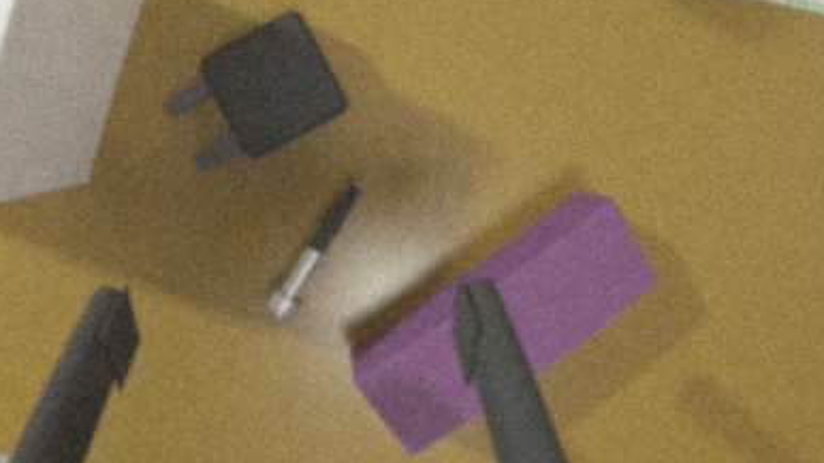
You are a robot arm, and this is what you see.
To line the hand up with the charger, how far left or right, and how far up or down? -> 1.1 centimetres to the left, then 3.2 centimetres up
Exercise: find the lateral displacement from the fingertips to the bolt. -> 0.4 centimetres to the right
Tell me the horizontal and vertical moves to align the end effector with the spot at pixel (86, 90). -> 7.3 centimetres to the left, then 3.6 centimetres up
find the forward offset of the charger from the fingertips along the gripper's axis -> ~7.7 centimetres
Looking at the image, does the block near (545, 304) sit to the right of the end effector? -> yes
